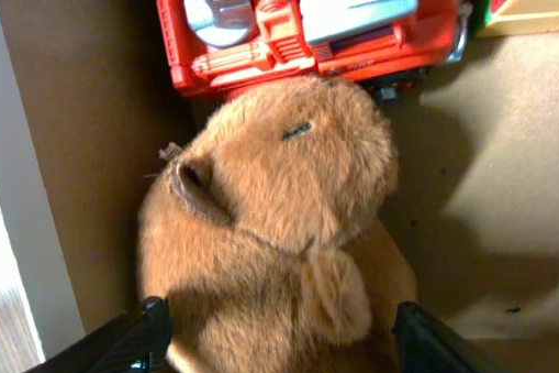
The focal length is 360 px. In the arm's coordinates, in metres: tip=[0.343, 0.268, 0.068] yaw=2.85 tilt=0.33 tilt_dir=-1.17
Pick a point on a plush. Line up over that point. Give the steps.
Plush: pixel (274, 209)
Where the gripper would land: (279, 327)
Gap right in the picture ≈ -0.001 m
Gap up in the picture ≈ 0.032 m
Picture right, in the arm's axes = (cos(yaw), sin(yaw)) = (cos(2.85), sin(2.85)) = (-0.958, 0.287)
Picture up, in the arm's axes = (-sin(yaw), cos(yaw)) = (-0.287, -0.958)
Move = gap right · picture right + gap up · picture up = -0.001 · (-0.958, 0.287) + 0.032 · (-0.287, -0.958) = (-0.008, -0.031) m
New position = tip + move = (0.343, 0.268) + (-0.008, -0.031) = (0.335, 0.237) m
Distance to move = √((-0.008)² + (-0.031)²) = 0.032 m
Already lined up (within 0.02 m)? 0.032 ≥ 0.02, so no
